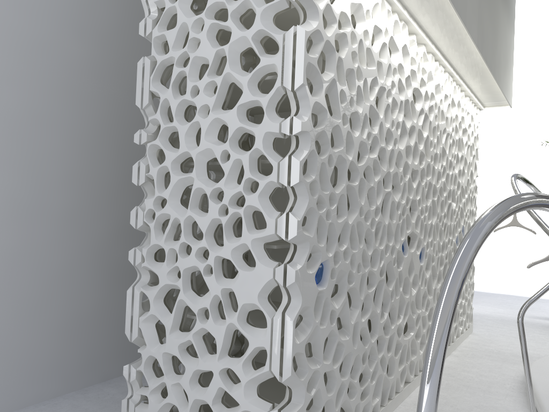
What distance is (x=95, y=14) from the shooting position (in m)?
4.01

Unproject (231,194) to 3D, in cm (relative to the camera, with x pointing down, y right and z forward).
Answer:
(-6, -24, 266)

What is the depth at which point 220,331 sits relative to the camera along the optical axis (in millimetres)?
2671

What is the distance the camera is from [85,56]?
155 inches

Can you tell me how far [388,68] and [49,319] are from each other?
3258mm

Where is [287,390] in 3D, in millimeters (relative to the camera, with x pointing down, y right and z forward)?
(999, 71, 2578)

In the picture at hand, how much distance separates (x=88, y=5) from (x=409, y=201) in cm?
315

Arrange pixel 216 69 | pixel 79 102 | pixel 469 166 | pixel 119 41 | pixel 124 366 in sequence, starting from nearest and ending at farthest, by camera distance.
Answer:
1. pixel 216 69
2. pixel 124 366
3. pixel 79 102
4. pixel 119 41
5. pixel 469 166

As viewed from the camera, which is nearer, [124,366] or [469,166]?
[124,366]

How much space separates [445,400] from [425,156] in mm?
2196

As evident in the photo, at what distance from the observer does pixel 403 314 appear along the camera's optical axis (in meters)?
3.98

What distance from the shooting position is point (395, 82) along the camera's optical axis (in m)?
3.65

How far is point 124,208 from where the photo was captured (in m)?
4.32

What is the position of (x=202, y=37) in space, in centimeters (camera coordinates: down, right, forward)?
(-100, -42, 282)

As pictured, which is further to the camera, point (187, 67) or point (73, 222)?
point (73, 222)

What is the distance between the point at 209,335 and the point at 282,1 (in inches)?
96.3

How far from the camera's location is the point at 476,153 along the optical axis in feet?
21.7

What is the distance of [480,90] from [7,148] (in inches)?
205

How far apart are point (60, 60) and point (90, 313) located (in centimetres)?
209

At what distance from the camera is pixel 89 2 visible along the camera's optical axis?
13.0 ft

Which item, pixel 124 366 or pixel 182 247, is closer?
pixel 182 247

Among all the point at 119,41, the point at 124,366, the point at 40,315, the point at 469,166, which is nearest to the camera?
the point at 124,366

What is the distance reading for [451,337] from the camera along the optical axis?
5.53 meters
